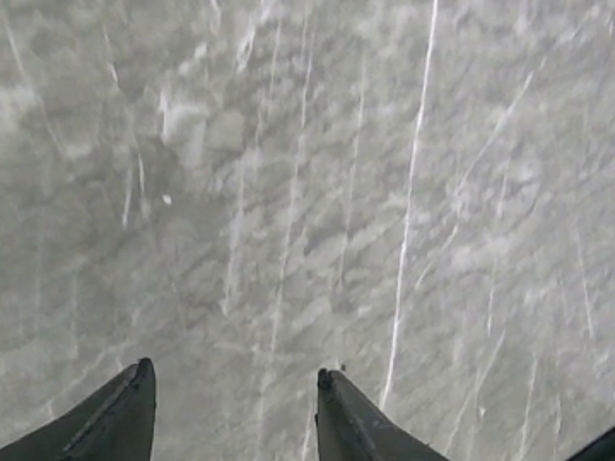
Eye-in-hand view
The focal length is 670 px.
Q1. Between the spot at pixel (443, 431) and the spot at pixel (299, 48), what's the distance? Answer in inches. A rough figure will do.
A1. Just about 9in.

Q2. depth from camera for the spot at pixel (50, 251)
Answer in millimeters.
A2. Roughly 263mm from the viewpoint.

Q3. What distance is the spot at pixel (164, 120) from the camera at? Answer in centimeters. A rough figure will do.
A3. Around 29cm.

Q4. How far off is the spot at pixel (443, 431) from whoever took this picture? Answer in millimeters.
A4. Maybe 398mm.

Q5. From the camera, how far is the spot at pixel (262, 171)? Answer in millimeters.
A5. The spot at pixel (262, 171) sits about 318mm away.

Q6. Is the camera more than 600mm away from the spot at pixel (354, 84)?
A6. no

